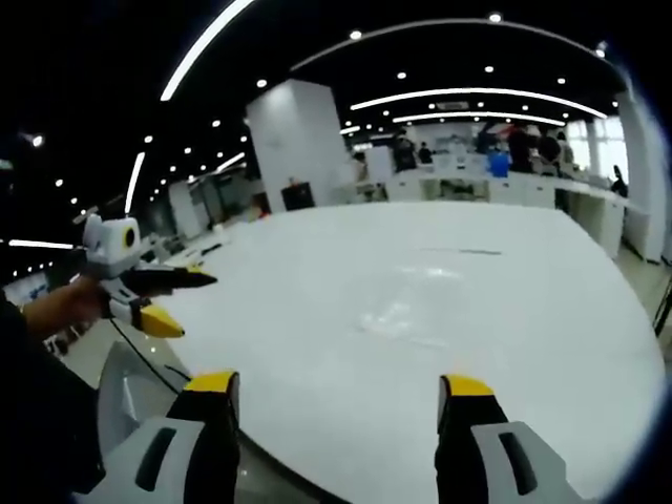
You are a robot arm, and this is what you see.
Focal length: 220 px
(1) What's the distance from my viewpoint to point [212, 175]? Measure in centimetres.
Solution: 443.4 centimetres
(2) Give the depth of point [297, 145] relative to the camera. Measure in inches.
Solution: 98.3 inches
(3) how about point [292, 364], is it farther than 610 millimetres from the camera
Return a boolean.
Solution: false
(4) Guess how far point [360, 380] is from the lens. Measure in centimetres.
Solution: 26.6 centimetres
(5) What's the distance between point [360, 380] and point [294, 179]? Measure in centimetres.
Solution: 286.6 centimetres
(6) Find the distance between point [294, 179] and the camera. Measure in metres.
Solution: 2.739 metres
